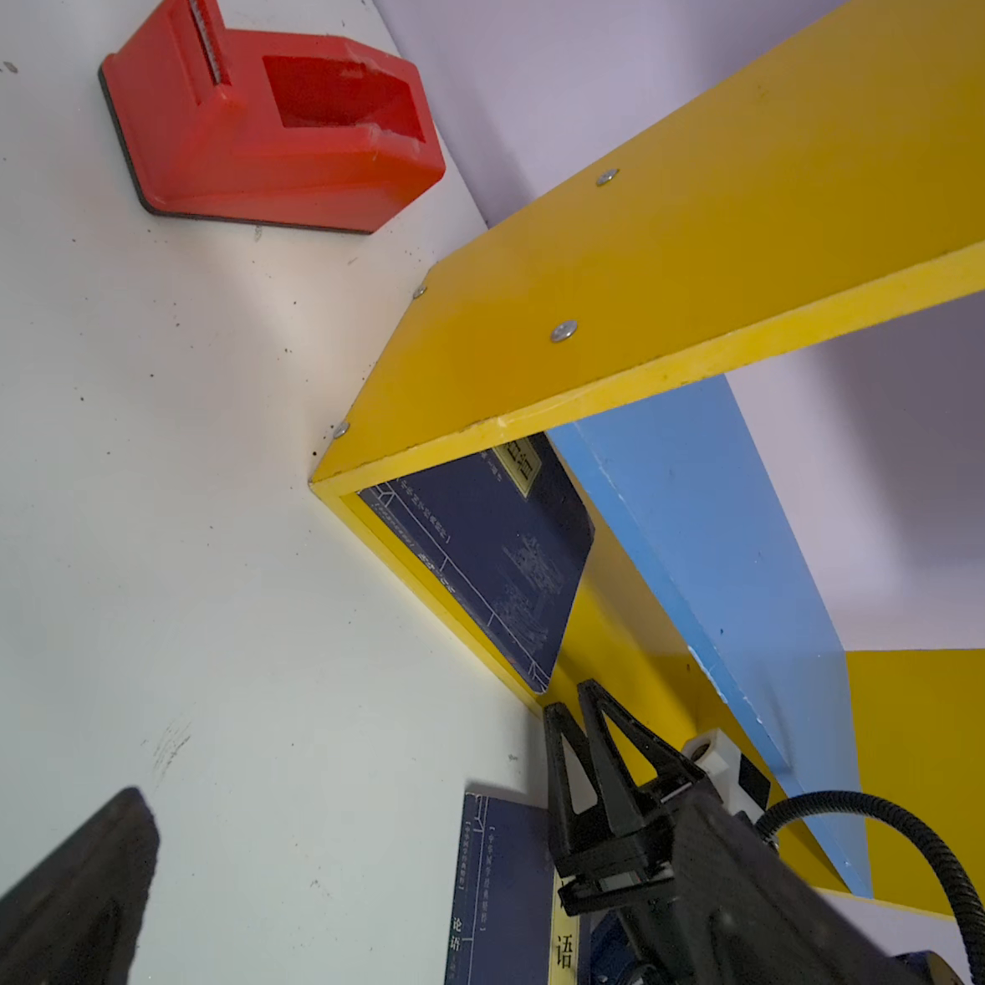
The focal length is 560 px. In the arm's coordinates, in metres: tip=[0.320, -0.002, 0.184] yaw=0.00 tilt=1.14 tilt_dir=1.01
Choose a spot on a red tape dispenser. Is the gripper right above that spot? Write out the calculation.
Red tape dispenser: pixel (279, 130)
Where the gripper would land: (54, 786)
Offset right in the image ≈ 0.005 m
Offset up in the image ≈ 0.244 m
Image right, in the arm's axes = (cos(yaw), sin(yaw)) = (cos(0.00), sin(0.00)) = (1.000, 0.000)
Image up, in the arm's axes = (-sin(yaw), cos(yaw)) = (0.000, 1.000)
Move = offset right * image right + offset up * image up = 0.005 * (1.000, 0.000) + 0.244 * (0.000, 1.000) = (0.005, 0.244) m
Goal = tip + move = (0.320, -0.002) + (0.005, 0.244) = (0.325, 0.242) m
Length of the move = sqrt(0.005^2 + 0.244^2) = 0.244 m
Lined up (within 0.02 m)? 0.244 >= 0.02, so no
